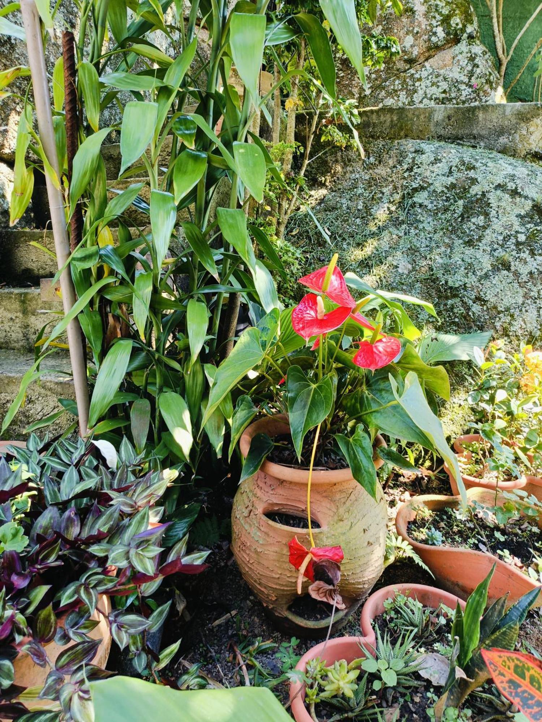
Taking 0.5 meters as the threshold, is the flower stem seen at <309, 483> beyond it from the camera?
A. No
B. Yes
B. Yes
